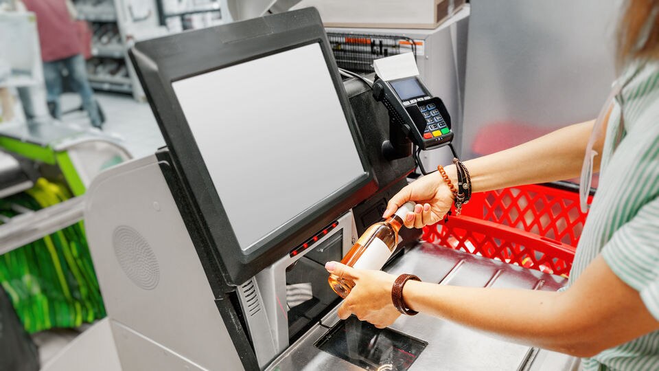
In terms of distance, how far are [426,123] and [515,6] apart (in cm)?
66

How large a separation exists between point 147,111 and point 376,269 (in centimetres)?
609

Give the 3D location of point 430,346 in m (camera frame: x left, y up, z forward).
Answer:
(-0.23, -0.36, 1.08)

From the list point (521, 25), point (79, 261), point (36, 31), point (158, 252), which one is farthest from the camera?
point (36, 31)

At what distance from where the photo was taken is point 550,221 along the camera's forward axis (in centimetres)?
153

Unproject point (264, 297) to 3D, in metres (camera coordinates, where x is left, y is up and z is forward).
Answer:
(0.13, -0.23, 0.98)

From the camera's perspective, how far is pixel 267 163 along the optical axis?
37.5 inches

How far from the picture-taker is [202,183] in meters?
0.83

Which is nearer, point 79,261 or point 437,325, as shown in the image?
point 437,325

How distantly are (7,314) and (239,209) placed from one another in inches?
73.9

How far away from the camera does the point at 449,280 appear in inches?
52.6

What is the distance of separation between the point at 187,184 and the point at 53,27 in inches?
191

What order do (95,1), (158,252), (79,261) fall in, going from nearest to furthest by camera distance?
(158,252) → (79,261) → (95,1)

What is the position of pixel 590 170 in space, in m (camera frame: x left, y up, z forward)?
(-0.46, 0.03, 0.85)

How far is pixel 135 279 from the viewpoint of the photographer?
1.10 meters

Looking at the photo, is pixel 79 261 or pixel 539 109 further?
pixel 79 261

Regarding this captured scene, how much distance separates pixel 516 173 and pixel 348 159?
0.40 metres

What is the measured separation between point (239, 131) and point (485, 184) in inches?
25.1

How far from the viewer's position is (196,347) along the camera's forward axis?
3.47 feet

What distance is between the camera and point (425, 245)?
1518mm

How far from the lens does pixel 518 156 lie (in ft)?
3.72

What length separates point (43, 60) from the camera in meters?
4.90
